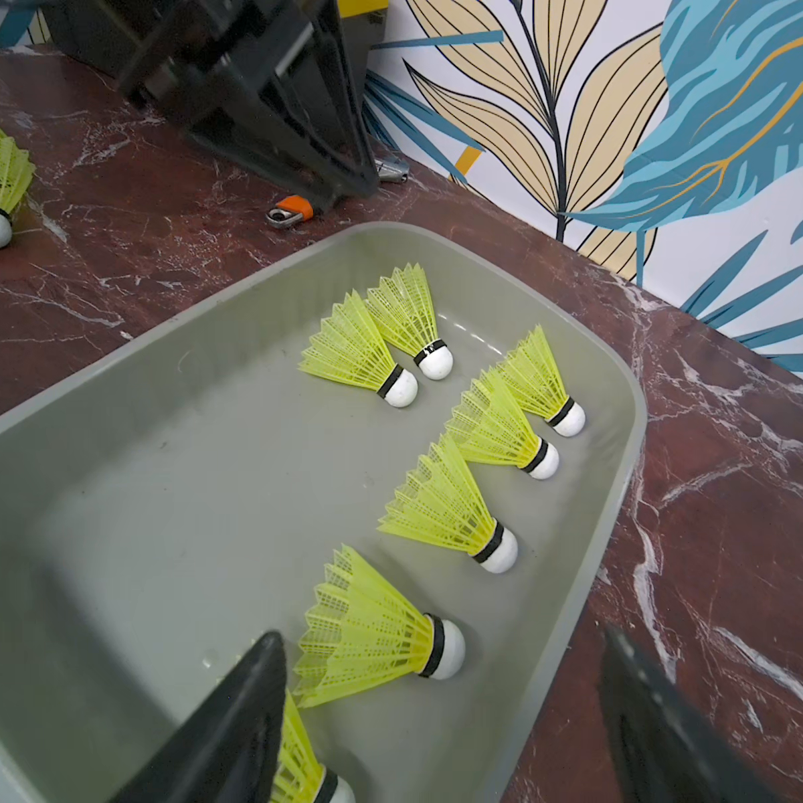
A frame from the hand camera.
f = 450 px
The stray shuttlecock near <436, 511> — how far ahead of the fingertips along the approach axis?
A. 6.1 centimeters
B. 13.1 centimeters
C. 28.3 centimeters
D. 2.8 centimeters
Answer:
B. 13.1 centimeters
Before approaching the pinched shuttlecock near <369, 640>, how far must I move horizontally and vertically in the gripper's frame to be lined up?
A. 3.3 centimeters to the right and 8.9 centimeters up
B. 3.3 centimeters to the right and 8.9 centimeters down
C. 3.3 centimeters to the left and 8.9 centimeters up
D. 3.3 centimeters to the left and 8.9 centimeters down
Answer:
D. 3.3 centimeters to the left and 8.9 centimeters down
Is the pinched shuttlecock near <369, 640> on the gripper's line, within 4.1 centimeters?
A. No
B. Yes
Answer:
A. No
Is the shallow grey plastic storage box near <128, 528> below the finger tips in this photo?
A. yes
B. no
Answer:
B. no
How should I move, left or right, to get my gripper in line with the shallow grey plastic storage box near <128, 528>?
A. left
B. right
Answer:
A. left
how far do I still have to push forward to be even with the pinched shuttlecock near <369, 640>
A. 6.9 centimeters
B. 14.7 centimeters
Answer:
A. 6.9 centimeters
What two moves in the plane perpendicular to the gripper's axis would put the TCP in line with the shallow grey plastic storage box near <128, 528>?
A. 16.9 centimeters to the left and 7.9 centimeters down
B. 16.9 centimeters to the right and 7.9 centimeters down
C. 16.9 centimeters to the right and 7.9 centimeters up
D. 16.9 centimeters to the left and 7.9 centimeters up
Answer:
A. 16.9 centimeters to the left and 7.9 centimeters down
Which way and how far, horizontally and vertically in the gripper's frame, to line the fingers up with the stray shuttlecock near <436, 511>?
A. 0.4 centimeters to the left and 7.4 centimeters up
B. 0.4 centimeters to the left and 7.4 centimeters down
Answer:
B. 0.4 centimeters to the left and 7.4 centimeters down
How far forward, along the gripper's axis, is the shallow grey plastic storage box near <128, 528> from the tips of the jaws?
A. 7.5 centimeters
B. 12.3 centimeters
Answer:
B. 12.3 centimeters
